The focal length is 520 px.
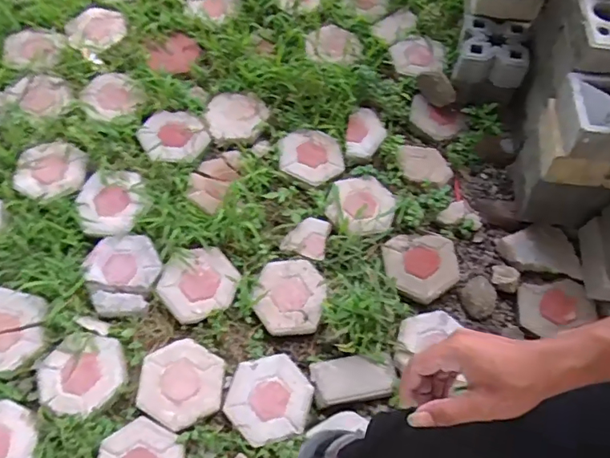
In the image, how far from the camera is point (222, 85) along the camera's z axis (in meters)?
1.64

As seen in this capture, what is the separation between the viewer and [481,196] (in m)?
1.60

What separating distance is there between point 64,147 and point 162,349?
658 millimetres

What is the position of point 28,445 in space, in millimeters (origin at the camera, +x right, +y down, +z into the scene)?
(-643, 502, 1230)

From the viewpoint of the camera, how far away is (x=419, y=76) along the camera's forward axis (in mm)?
1695

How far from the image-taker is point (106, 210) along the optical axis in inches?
57.33

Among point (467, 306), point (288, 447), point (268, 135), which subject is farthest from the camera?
point (268, 135)

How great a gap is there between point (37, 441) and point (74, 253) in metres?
0.47

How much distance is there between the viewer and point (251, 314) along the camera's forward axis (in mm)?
1389

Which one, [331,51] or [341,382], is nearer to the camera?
[341,382]

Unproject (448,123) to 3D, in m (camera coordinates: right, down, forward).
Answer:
(0.465, -0.340, 1.662)

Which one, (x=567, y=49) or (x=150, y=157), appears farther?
(x=150, y=157)

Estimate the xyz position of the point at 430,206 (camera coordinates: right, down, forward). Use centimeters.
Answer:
(37.1, -6.7, 152.3)

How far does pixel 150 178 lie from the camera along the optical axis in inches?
59.23

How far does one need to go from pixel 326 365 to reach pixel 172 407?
38.8 cm

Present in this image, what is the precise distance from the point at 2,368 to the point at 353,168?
107.5 cm

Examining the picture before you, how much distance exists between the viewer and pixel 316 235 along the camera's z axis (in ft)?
4.83

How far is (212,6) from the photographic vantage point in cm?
175.5

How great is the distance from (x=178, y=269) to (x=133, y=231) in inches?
6.86

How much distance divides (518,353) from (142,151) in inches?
51.81

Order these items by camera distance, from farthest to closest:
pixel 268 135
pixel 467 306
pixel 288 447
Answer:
pixel 268 135, pixel 467 306, pixel 288 447

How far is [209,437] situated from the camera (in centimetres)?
126.3
